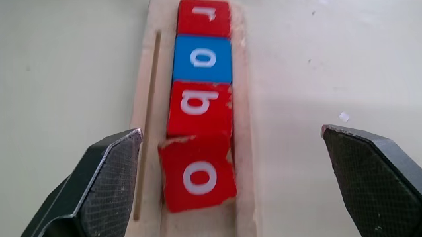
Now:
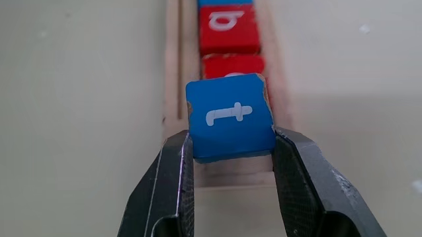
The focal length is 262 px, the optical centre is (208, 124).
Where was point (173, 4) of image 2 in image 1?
[146, 71]
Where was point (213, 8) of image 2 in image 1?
[187, 84]
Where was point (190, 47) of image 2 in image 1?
[158, 126]
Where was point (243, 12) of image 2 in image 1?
[218, 93]
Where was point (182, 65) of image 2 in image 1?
[146, 147]
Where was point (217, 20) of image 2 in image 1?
[189, 101]
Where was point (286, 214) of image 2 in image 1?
on the gripper
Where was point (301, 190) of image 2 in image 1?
on the gripper
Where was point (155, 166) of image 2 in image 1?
on the gripper
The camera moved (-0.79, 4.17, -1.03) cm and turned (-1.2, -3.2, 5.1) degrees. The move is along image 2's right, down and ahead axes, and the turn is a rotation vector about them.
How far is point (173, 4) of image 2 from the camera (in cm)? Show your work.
Same point in image 1: (146, 71)
Lens distortion: small
With the camera's turn undone = (146, 71) rotated by (1.2, 3.2, -5.1) degrees = (156, 71)
Parallax in y = 71 − 4 = 67 px
Pixels from centre = 71 − 124 = -53 px
Depth = (focal length × move down − pixels from centre × move ahead) / parallax = (262 × 4.17 − (-53) × (-1.03)) / 67 = (1092.54 − 54.59) / 67 = 1037.95 / 67 = 15.5 cm
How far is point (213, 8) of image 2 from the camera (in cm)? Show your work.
Same point in image 1: (187, 84)
Lens distortion: small
With the camera's turn undone = (187, 84) rotated by (1.2, 3.2, -5.1) degrees = (198, 80)
Parallax in y = 80 − 8 = 72 px
Pixels from centre = 80 − 124 = -44 px
Depth = (focal length × move down − pixels from centre × move ahead) / parallax = (262 × 4.17 − (-44) × (-1.03)) / 72 = (1092.54 − 45.32) / 72 = 1047.22 / 72 = 14.5 cm
